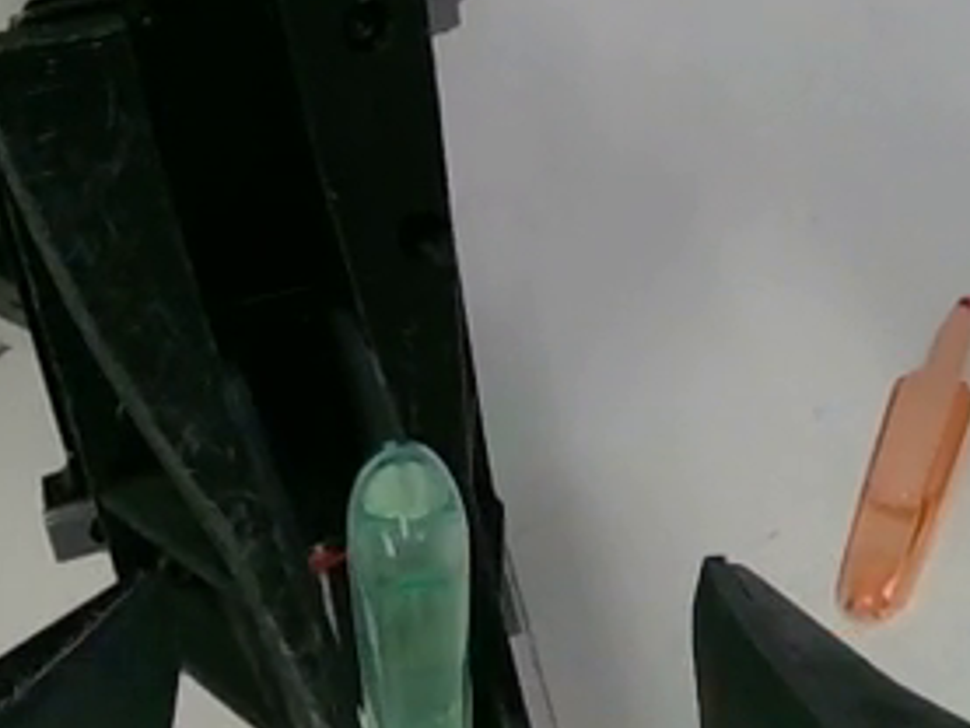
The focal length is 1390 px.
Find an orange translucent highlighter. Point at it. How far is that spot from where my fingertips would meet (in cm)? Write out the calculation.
Where the fingertips would meet: pixel (434, 595), depth ≈ 14.9 cm
Orange translucent highlighter: pixel (933, 404), depth ≈ 45.2 cm
Forward = object depth - fingertip depth = 45.2 - 14.9 = 30.3 cm
Right of the fingertips ≈ 15.2 cm
Down from the fingertips ≈ -2.3 cm
Distance = √(forward² + right² + down²) = √(30.3² + 15.2² + (-2.3)²) = 34.0 cm
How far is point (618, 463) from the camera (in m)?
0.530
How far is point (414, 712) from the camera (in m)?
0.171
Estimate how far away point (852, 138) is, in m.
0.531
